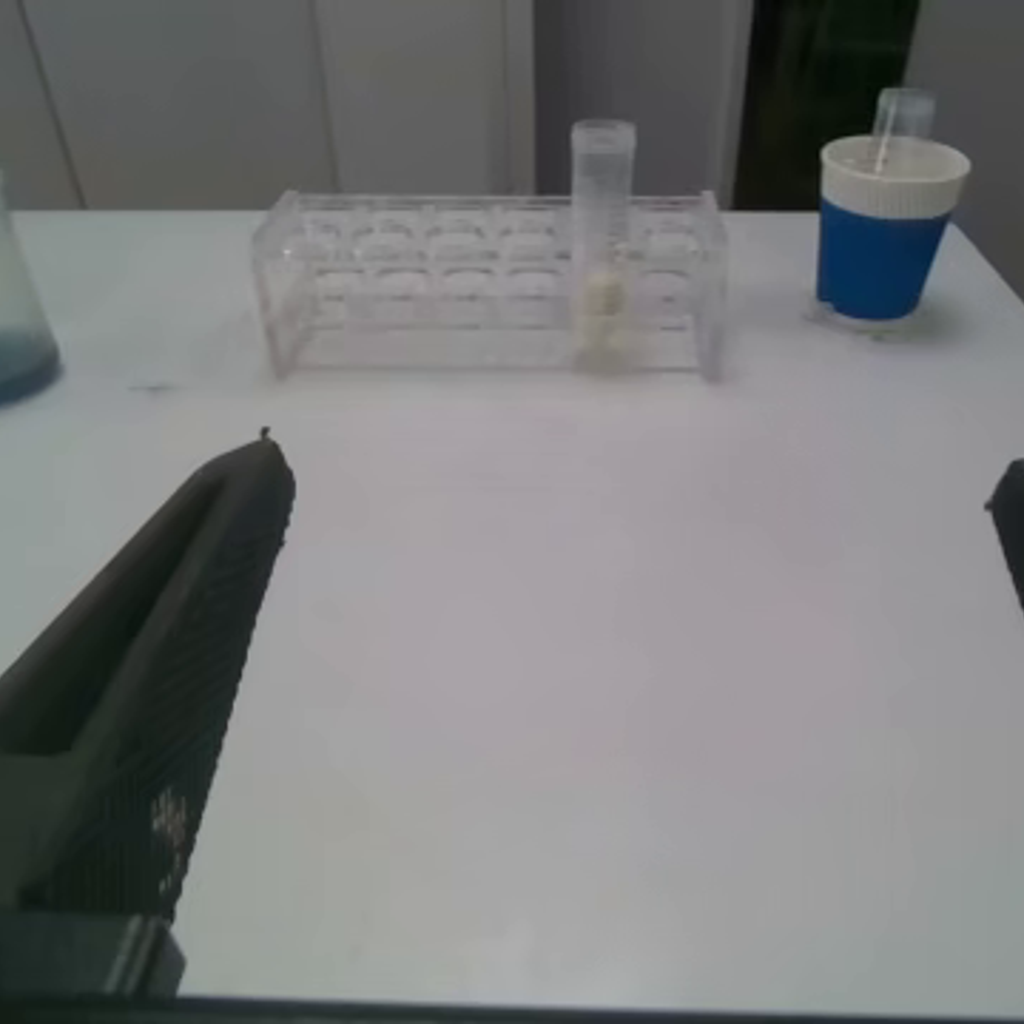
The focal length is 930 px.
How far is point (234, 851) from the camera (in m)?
0.27
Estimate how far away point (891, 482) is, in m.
0.41
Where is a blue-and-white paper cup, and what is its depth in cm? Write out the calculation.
Location: (886, 209)
Edge pixels: (887, 320), (897, 139)
Size in pixels = √((897 - 887)² + (320 - 139)²) = 181 px
Actual size ≈ 9.8 cm
Depth = focal length · actual size / size in pixels = 930 · 9.8 / 181 = 50.4 cm
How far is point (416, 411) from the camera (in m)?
0.46
